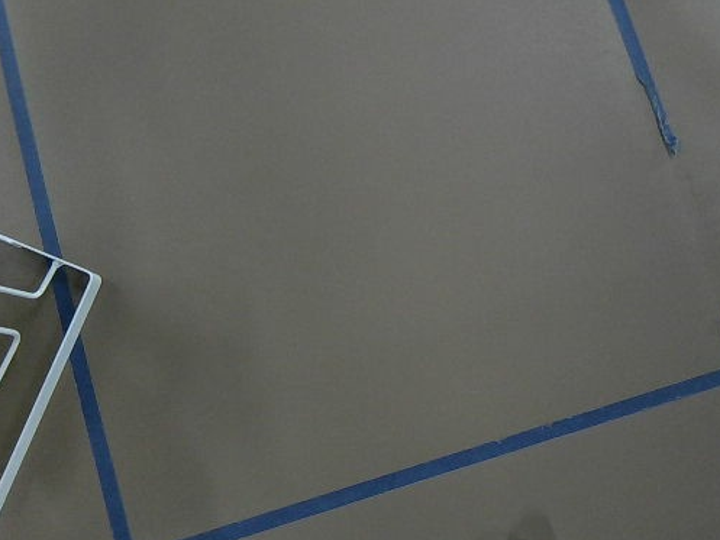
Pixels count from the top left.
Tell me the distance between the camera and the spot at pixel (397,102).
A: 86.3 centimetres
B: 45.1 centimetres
B
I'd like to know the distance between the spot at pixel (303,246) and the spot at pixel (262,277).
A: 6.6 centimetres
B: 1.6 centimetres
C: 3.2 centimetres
C
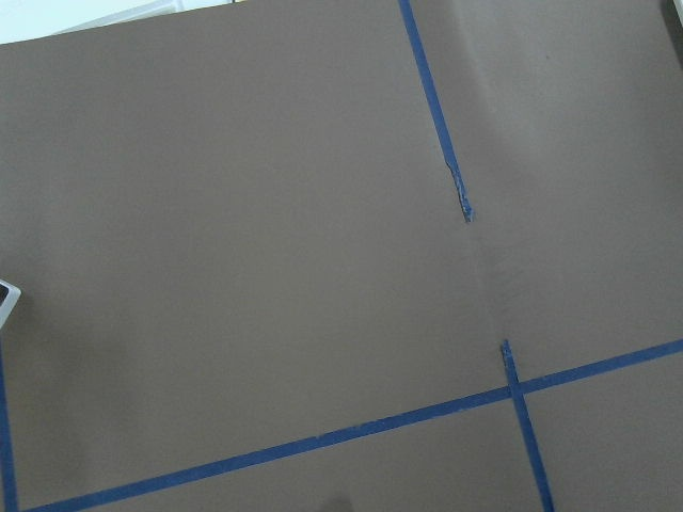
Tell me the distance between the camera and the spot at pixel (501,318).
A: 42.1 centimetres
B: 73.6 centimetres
A
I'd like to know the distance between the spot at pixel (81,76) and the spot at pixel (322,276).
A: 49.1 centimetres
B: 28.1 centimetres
B
